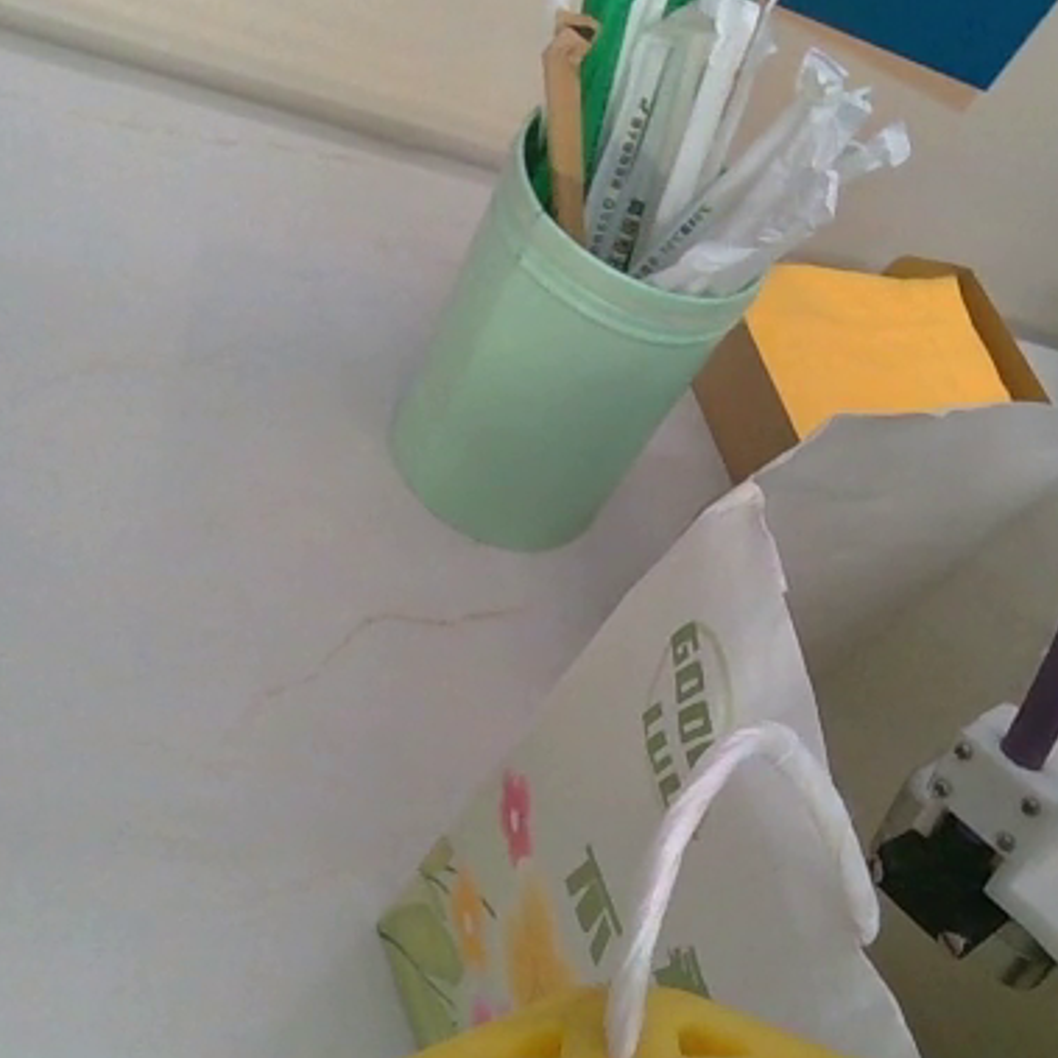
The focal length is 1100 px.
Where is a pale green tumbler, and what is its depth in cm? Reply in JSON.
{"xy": [556, 364], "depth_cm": 39.8}
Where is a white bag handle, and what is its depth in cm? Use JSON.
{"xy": [623, 1006], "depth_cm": 8.2}
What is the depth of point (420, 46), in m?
0.58
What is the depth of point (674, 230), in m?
0.38
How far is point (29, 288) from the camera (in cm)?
44.9
